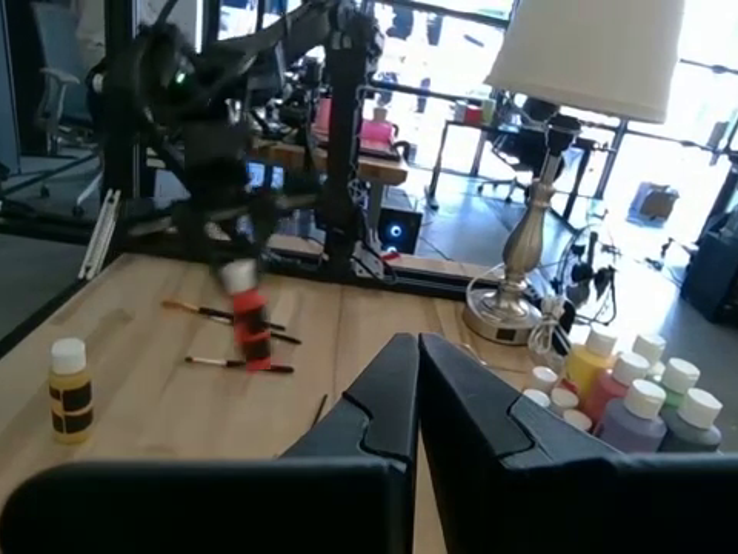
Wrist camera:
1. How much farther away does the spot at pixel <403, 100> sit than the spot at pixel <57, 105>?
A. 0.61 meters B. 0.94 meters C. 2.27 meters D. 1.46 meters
D
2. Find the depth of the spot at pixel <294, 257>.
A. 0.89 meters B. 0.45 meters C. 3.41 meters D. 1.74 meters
A
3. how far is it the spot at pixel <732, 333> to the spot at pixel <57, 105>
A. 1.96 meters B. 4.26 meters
B
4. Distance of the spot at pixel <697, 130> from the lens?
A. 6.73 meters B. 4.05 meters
B
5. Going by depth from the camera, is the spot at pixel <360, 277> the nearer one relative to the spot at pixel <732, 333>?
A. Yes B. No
A
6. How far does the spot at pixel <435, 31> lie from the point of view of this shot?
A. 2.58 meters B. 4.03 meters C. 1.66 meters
B
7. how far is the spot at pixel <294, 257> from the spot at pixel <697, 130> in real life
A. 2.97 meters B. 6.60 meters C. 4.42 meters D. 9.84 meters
C
